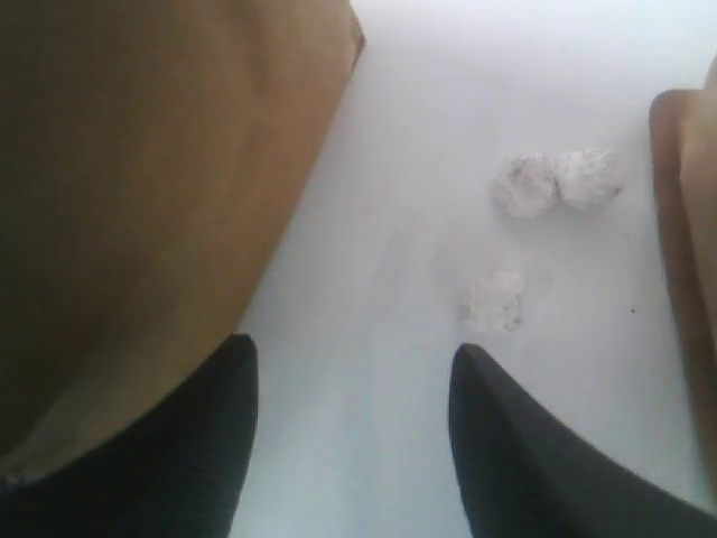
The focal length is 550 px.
Lining up the fingers on the small white scrap @ <494, 296> means moving them 4 centimetres to the right and 0 centimetres up.
The along-axis distance from the fingertips to the small white scrap @ <494, 296> works out to 4 centimetres.
